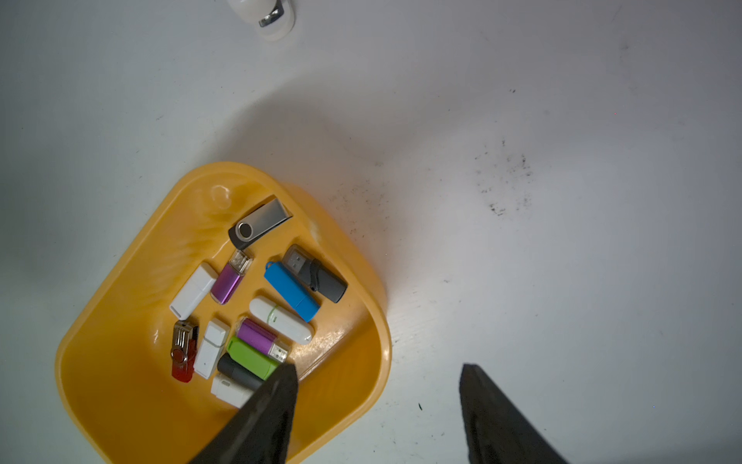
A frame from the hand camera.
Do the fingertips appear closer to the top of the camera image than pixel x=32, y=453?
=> Yes.
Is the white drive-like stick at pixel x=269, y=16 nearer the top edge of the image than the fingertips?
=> Yes.
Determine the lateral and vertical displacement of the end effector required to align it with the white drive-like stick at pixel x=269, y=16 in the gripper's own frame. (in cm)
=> The in-plane displacement from the gripper axis to the white drive-like stick at pixel x=269, y=16 amounts to 6.8 cm to the left and 12.9 cm up.
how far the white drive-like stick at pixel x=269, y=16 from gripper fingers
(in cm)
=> 20.7 cm away.
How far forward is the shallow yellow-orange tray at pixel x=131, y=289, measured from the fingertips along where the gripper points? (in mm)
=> Roughly 88 mm ahead of the tips.
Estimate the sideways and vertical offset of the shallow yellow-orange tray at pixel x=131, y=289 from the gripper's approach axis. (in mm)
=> The gripper should go 176 mm to the left and 32 mm down.
